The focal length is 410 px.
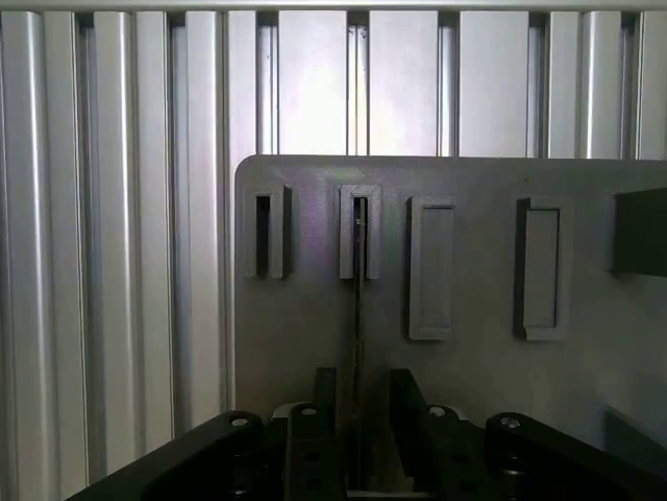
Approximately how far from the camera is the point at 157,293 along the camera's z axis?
0.601 ft

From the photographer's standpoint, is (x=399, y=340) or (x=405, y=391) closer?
(x=405, y=391)

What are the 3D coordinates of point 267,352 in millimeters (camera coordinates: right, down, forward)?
(-28, 41, 176)

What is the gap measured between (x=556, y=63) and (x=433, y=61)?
0.055 meters

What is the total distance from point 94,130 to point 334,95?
0.109 metres

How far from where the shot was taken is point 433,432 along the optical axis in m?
0.097

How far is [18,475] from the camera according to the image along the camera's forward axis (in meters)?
0.186

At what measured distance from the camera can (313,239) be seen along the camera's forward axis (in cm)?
17.3

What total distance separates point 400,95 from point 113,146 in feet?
0.423

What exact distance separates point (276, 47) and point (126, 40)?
0.066 metres

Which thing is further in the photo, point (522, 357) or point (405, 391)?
point (522, 357)

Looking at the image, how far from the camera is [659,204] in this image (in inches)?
5.87

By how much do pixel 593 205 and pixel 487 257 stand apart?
51 mm

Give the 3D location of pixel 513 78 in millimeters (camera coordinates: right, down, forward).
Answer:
(79, -78, 179)

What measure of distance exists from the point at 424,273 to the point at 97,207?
0.147 m

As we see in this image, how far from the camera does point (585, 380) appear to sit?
175 millimetres

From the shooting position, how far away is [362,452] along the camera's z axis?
0.175 metres

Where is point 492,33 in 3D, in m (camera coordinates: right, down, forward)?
(0.070, -0.097, 0.178)

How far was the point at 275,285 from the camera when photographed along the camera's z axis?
0.574 feet

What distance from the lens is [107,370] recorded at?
0.184m
